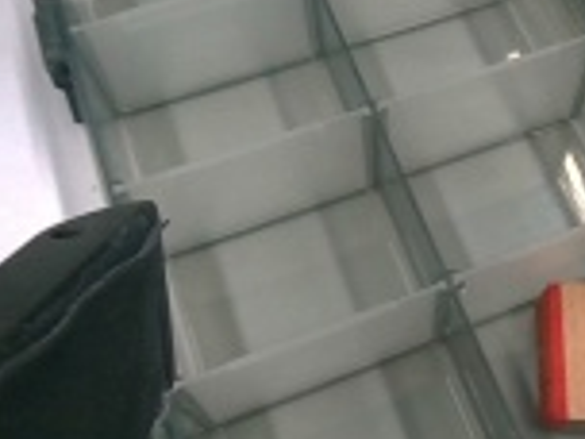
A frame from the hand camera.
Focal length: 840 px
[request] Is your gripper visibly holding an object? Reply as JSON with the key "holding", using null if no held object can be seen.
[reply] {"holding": null}
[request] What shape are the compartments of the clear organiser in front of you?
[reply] Rectangular
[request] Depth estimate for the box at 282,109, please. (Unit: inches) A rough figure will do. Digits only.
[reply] 10
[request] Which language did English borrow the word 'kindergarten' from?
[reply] English borrowed the word 'kindergarten' from German.
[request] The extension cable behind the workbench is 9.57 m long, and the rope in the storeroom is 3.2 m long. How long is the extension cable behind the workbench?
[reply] 9.57 m
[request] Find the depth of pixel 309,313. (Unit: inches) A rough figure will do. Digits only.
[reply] 9
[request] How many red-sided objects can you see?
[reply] You can see one red-sided object.
